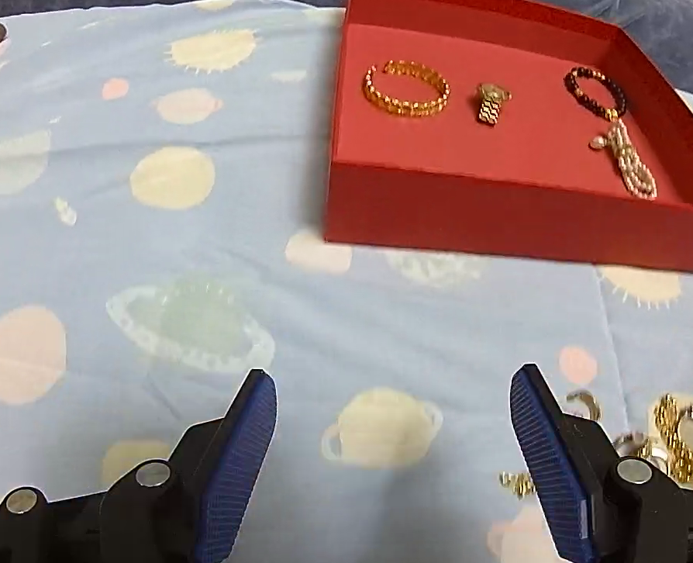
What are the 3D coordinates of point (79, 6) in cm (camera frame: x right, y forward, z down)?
(-51.3, 68.5, -49.5)

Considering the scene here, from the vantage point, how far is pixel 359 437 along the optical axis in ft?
0.547

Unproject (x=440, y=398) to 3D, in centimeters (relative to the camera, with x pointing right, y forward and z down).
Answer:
(3.5, 17.8, 4.5)

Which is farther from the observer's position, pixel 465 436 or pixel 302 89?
pixel 302 89

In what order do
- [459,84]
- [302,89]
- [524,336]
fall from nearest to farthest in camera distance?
[524,336], [302,89], [459,84]

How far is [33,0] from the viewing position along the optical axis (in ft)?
2.163

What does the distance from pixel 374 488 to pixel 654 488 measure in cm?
10.7

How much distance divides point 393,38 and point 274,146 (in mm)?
166

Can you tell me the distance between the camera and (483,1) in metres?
0.328

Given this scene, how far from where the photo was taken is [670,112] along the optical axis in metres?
0.272

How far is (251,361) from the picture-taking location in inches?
7.06

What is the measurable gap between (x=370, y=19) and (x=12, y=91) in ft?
0.932

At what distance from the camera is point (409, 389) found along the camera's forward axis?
0.589 feet

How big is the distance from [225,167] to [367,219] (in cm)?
8.6

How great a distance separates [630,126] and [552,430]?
0.321 meters

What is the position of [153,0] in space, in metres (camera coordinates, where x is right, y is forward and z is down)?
(-0.353, 0.694, -0.484)

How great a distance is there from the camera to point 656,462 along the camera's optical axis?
6.45 inches

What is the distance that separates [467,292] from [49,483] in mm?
190

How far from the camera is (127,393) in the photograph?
6.50 inches

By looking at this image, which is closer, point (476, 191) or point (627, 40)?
point (476, 191)

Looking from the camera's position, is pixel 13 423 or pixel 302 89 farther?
pixel 302 89

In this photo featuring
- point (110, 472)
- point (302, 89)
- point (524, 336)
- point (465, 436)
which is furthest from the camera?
point (302, 89)

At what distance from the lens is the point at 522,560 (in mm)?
142
